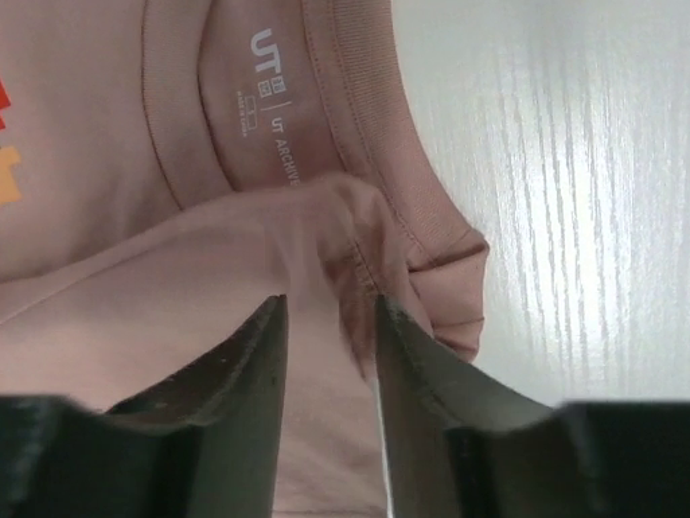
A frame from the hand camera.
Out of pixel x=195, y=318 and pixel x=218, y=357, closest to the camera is pixel x=218, y=357.
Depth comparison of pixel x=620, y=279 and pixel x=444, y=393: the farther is pixel x=620, y=279.
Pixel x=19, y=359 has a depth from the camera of 0.22m.
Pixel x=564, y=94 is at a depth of 0.17m.
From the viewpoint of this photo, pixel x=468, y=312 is 0.20m away.
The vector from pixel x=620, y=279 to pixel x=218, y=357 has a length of 0.15m.
